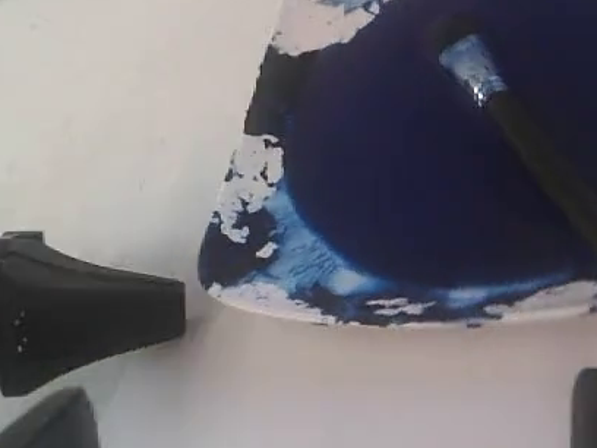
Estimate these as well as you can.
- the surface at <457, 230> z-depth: 27 centimetres
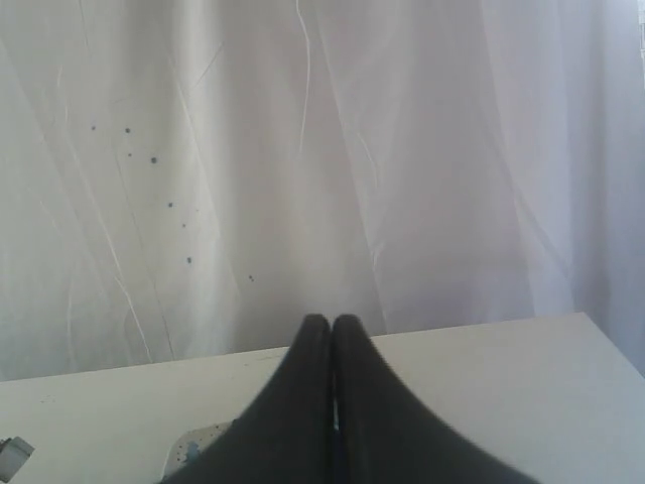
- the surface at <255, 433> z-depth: 7 centimetres
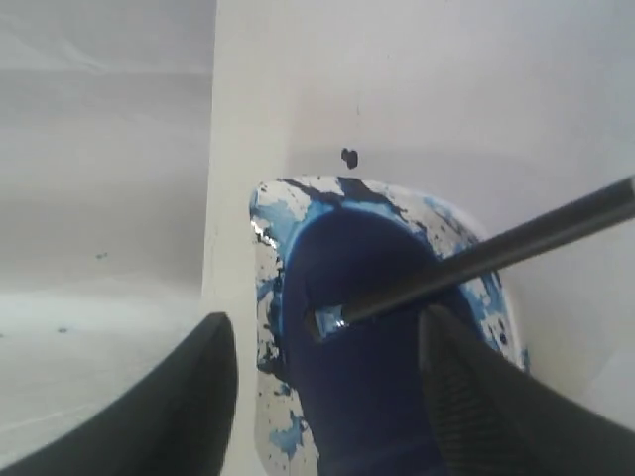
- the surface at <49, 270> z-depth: 57 centimetres
